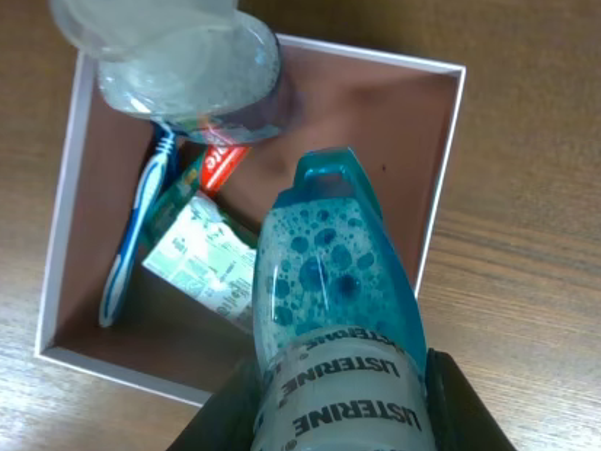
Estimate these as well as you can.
Find the difference in distance from the camera, the spot at pixel (223, 200) versus the spot at pixel (194, 381). [inches] 2.6 inches
Work out which of the spot at pixel (336, 54) and the spot at pixel (352, 384) is closer to the camera. the spot at pixel (352, 384)
distance from camera to the spot at pixel (35, 72), in inches? 13.9 inches
Camera distance of the spot at pixel (515, 122), in inches? 11.5 inches
Camera-to-spot at pixel (489, 121) range, in inches? 11.6 inches
